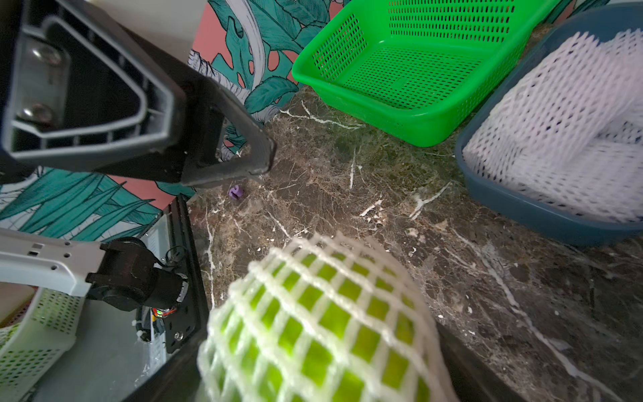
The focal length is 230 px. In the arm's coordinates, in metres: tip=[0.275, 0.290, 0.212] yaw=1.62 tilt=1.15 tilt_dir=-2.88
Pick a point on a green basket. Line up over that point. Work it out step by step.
Green basket: at (347, 94)
Going straight down, the gripper lands at: (398, 366)
Offset right in the image ≈ 0.007 m (measured parallel to the ground, though from here the point appears left of the landing spot)
Offset up in the image ≈ 0.313 m
Image right, in the arm's axes = (cos(yaw), sin(yaw)) = (cos(1.62), sin(1.62)) = (-0.049, 0.999)
Image up, in the arm's axes = (-sin(yaw), cos(yaw)) = (-0.999, -0.049)
Move = offset right × image right + offset up × image up = 0.007 × (-0.049, 0.999) + 0.313 × (-0.999, -0.049) = (-0.313, -0.008) m
New position = tip + move = (0.275, 0.290) + (-0.313, -0.008) = (-0.038, 0.282) m
Distance to move = √((-0.313)² + (-0.008)²) = 0.313 m
Lined up before the move (within 0.02 m)? 0.313 ≥ 0.02, so no
